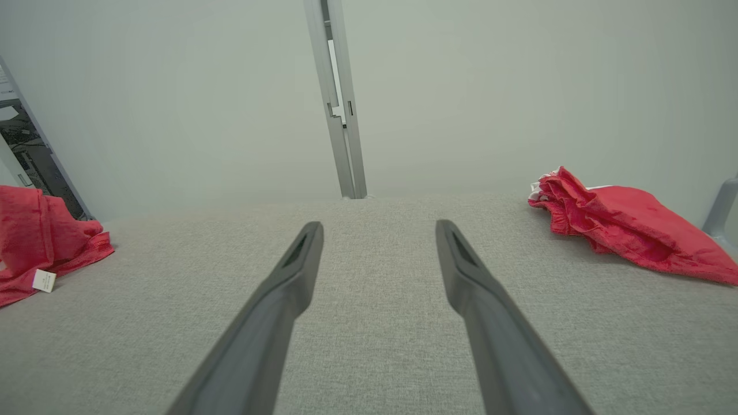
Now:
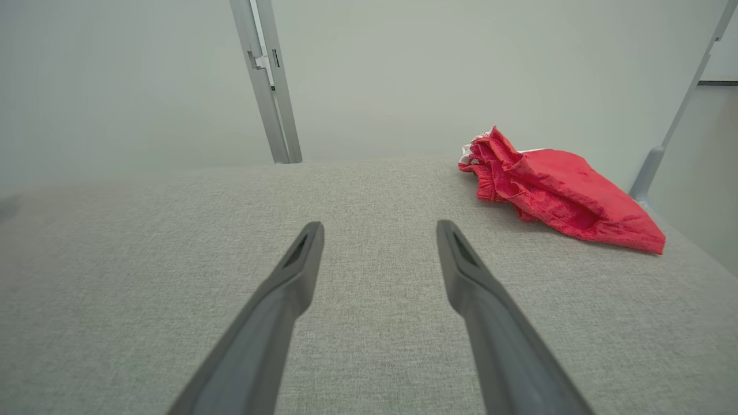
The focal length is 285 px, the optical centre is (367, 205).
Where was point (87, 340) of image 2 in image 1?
hidden
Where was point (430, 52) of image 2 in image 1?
[489, 96]
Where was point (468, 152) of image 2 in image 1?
[537, 189]
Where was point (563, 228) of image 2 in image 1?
[637, 260]
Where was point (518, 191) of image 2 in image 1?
[593, 226]
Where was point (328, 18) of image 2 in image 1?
[396, 73]
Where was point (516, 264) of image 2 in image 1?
[596, 292]
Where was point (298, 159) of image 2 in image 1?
[363, 195]
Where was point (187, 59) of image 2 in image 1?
[276, 110]
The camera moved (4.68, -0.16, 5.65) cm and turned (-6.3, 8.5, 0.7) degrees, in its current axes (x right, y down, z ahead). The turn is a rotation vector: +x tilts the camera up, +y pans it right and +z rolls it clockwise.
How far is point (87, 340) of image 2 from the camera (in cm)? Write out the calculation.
Match in image 1: hidden, so can't triangulate
Depth ≈ 19.2 cm
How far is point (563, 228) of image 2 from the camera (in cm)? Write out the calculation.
Match in image 1: (637, 260)
Lens distortion: too large to triangulate
Depth ≈ 25.9 cm
